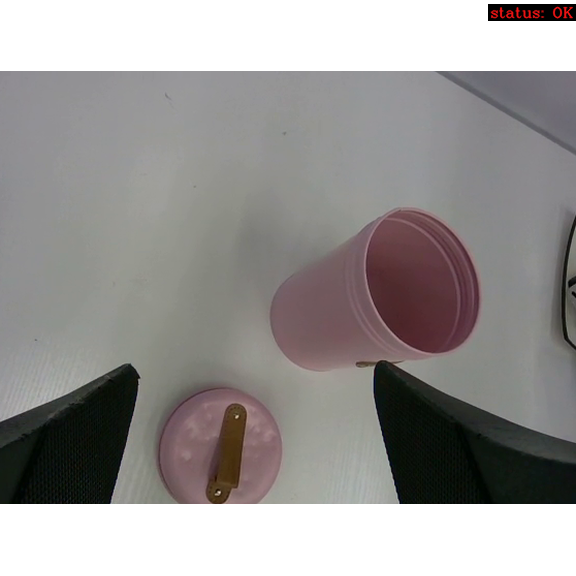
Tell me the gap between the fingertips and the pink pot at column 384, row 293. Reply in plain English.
Distance from the fingertips to the pink pot at column 384, row 293: 27.2 cm.
